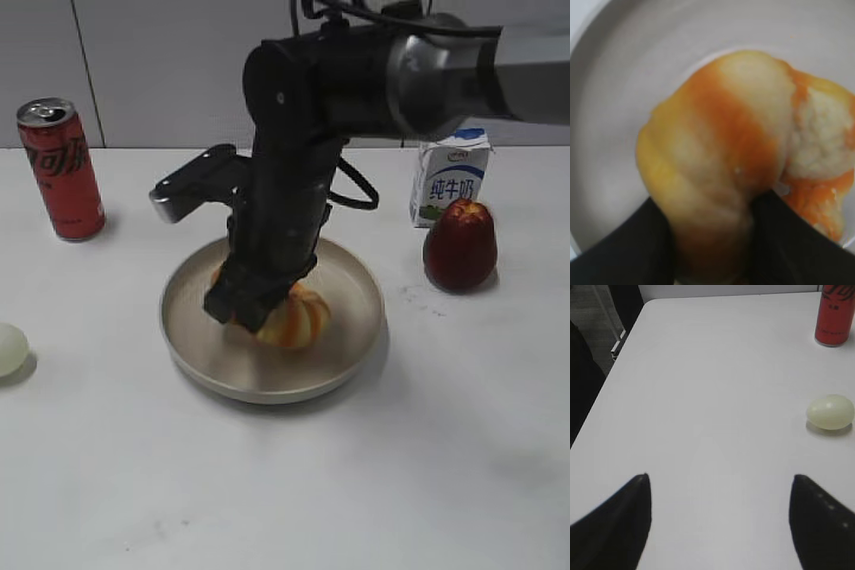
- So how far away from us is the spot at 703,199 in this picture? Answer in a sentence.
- The spot at 703,199 has a depth from the camera of 0.078 meters.
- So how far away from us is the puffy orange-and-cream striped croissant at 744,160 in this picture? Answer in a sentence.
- The puffy orange-and-cream striped croissant at 744,160 has a depth from the camera of 0.081 meters.
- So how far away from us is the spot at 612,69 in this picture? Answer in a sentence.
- The spot at 612,69 has a depth from the camera of 0.128 meters.
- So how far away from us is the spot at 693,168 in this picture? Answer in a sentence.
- The spot at 693,168 has a depth from the camera of 0.078 meters.
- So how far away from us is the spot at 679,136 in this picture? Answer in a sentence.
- The spot at 679,136 has a depth from the camera of 0.081 meters.
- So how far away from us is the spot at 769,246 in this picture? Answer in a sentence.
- The spot at 769,246 has a depth from the camera of 0.071 meters.
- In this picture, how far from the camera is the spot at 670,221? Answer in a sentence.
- Seen from the camera, the spot at 670,221 lies at a depth of 0.082 meters.
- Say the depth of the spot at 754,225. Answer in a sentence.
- The distance between the camera and the spot at 754,225 comes out to 0.088 meters.
